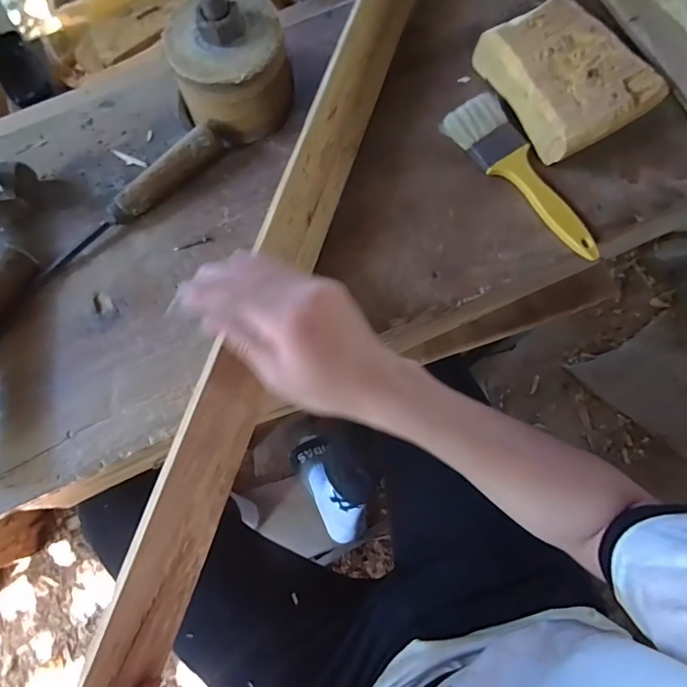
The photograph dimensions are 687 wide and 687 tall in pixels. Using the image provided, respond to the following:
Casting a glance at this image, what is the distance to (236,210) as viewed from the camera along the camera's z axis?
1.347ft

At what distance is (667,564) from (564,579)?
20.3 cm

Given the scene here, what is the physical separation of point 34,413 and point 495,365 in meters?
0.979

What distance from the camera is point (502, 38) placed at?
0.404m

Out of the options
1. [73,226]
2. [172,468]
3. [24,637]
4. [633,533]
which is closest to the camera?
[172,468]

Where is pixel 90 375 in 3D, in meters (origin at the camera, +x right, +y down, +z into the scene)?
(-0.219, 0.028, 0.372)

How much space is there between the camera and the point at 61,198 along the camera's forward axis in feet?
1.354

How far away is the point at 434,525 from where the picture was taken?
1.830 feet

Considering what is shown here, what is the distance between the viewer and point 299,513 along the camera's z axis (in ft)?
3.239

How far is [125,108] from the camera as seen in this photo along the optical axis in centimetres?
43.9

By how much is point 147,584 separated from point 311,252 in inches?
11.07

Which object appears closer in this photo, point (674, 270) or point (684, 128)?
point (684, 128)

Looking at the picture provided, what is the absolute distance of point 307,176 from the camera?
0.376 meters

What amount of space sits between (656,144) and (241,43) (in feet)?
1.225

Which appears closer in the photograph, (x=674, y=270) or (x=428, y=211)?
(x=428, y=211)

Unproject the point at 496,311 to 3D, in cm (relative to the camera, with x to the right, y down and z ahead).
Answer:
(15.4, -3.2, 47.5)

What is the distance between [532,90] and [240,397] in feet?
1.150

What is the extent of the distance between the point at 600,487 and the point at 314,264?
28.8 cm

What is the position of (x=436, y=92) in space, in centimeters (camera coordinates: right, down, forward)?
(8.5, -23.4, 43.2)

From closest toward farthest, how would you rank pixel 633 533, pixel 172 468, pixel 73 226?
pixel 172 468, pixel 633 533, pixel 73 226

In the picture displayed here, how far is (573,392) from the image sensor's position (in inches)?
43.63

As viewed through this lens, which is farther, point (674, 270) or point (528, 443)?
point (674, 270)

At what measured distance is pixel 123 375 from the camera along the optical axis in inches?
14.66
